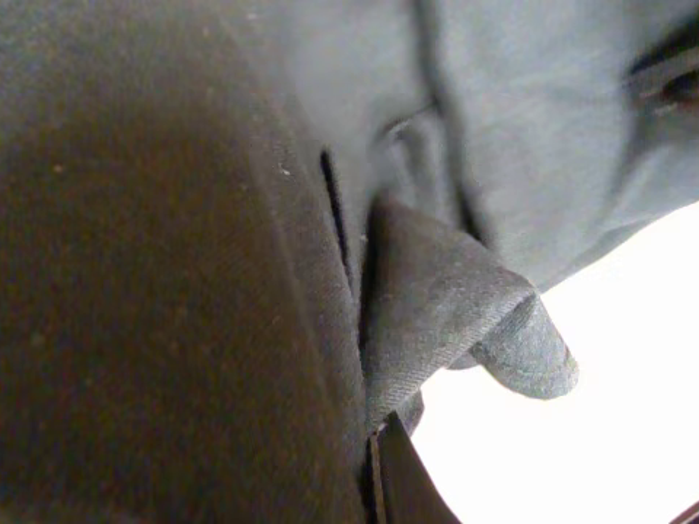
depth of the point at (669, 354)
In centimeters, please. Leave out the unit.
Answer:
31.4
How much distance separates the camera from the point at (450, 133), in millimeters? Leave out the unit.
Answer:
231
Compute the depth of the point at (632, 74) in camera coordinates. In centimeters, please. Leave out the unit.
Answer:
24.7
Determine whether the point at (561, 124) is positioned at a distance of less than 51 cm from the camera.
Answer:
yep
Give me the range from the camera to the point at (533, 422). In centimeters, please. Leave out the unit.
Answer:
30.4
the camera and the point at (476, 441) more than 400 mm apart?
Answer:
nope
